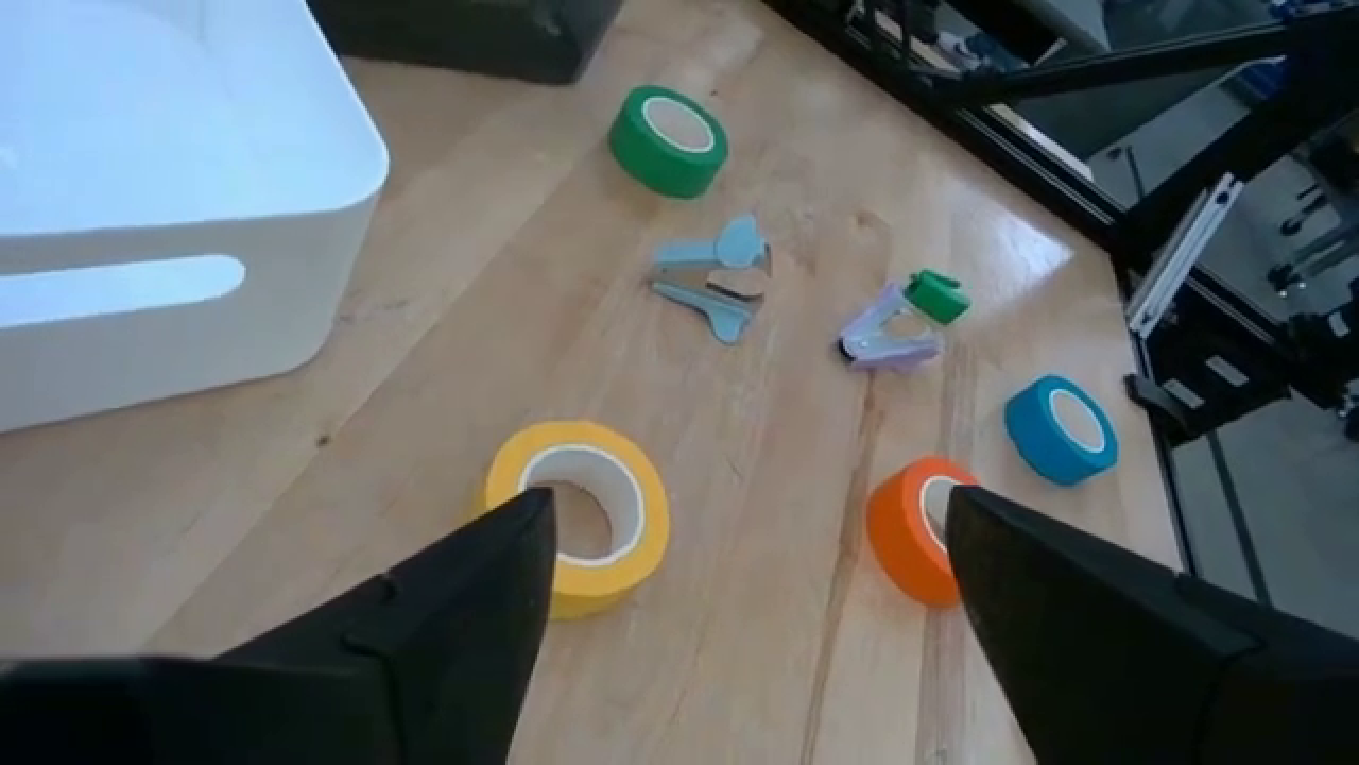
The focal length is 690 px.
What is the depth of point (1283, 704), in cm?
5.3
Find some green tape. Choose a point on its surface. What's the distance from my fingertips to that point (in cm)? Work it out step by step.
Where the fingertips would meet: pixel (748, 510), depth ≈ 11.0 cm
Green tape: pixel (667, 139), depth ≈ 35.8 cm
Ahead = object depth - fingertip depth = 35.8 - 11.0 = 24.8 cm
Right of the fingertips ≈ -1.9 cm
Down from the fingertips ≈ -15.0 cm
Total distance = √(ahead² + right² + down²) = √(24.8² + (-1.9)² + (-15.0)²) = 29.0 cm
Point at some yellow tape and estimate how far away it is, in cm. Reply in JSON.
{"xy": [574, 453], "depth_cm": 23.1}
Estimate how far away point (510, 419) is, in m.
0.25
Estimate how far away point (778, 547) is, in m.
0.28
